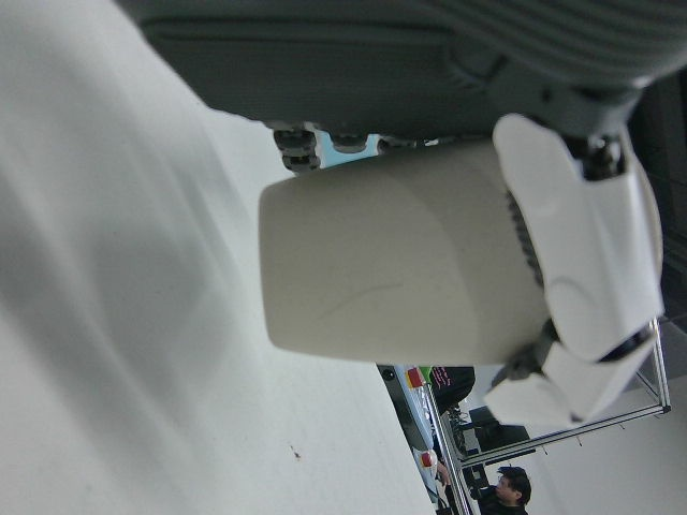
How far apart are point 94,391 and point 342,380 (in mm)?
295

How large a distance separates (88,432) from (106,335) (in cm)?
3.0

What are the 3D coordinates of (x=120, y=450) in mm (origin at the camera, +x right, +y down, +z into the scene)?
(-63, 55, 139)

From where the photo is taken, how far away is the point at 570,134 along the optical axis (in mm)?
75

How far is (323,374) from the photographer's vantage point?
1.197 feet

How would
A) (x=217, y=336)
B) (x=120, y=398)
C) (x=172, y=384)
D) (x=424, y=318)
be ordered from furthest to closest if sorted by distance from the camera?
(x=217, y=336), (x=172, y=384), (x=120, y=398), (x=424, y=318)

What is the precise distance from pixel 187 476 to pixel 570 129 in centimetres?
15.6

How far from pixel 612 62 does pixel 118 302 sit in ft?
0.49

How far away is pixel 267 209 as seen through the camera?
13.4cm

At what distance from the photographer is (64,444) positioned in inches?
4.79

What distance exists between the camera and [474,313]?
0.370ft

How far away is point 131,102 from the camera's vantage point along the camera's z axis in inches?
8.42

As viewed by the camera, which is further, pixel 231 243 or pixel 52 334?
pixel 231 243

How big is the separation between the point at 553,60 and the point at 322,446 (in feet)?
0.94

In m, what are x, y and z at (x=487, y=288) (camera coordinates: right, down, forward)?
(0.032, 0.007, 0.111)

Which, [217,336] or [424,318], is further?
[217,336]

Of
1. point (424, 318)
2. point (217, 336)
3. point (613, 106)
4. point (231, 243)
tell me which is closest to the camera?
point (613, 106)

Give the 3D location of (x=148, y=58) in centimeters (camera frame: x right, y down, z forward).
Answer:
(-9.8, -9.8, 24.7)

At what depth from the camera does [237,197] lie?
0.31 metres

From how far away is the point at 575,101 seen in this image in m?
0.07

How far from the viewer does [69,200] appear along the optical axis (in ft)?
0.50

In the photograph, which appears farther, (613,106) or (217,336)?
(217,336)
